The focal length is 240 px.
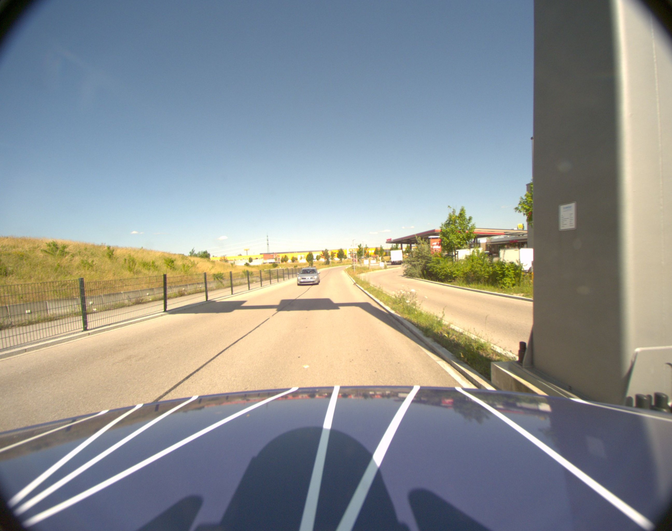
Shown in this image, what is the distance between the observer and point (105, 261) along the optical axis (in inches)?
786

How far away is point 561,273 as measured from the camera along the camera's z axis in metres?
1.96

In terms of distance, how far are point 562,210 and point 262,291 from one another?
54.7 feet

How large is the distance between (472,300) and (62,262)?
24886 millimetres

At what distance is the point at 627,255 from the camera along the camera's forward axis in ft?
4.95

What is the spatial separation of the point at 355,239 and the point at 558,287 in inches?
1277

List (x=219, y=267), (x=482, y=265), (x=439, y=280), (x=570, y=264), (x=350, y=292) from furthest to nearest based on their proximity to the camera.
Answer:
(x=219, y=267), (x=439, y=280), (x=350, y=292), (x=482, y=265), (x=570, y=264)

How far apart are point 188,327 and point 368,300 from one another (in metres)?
7.10

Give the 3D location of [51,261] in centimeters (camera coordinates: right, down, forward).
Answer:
(-1887, -45, 1561)

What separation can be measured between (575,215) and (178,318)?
33.2 feet

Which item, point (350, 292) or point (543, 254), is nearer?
point (543, 254)

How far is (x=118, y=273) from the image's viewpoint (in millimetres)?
18324

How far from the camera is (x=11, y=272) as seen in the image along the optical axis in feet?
42.1

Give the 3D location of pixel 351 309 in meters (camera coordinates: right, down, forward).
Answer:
(0.56, 1.59, 9.12)

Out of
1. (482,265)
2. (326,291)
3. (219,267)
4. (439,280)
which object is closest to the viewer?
(482,265)

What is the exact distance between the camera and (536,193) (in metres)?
2.16

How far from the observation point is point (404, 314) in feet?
21.9

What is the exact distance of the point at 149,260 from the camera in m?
24.5

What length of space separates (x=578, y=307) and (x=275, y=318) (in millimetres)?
7259

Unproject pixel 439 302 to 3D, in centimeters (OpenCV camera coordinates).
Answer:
(410, 137, 947)

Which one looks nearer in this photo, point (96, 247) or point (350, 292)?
point (350, 292)

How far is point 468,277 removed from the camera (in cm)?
1554

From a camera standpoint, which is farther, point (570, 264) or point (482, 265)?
point (482, 265)
